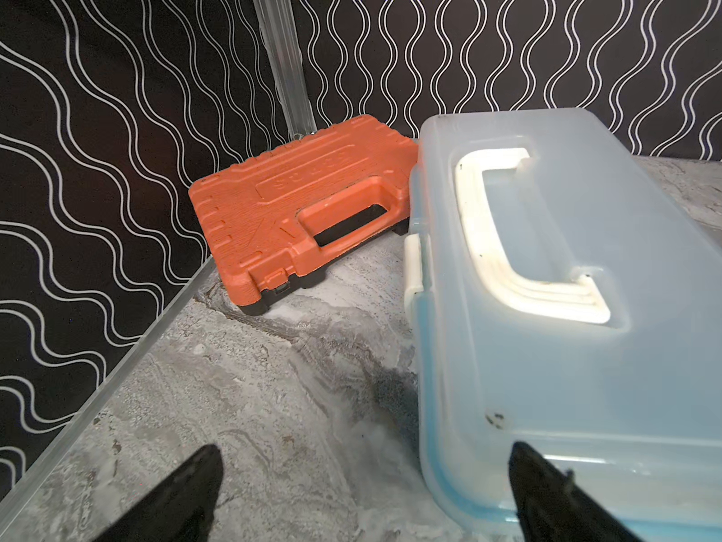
<question>What's the depth of the white side latch seen at (414, 265) in this frame in cm?</question>
<answer>18.2</answer>
<question>Between pixel (16, 76) and the white side latch seen at (414, 265), how far is it in cm?</question>
<answer>31.7</answer>
<question>What is the distance between the camera and pixel (41, 434) in cm?</question>
<answer>27.5</answer>
<question>Estimate, in the real 3D scene, the distance from pixel (647, 445) to pixel (353, 110). Report lengths in cm.</question>
<answer>56.3</answer>
<question>What is the depth value of pixel (353, 110) in cm?</question>
<answer>54.6</answer>
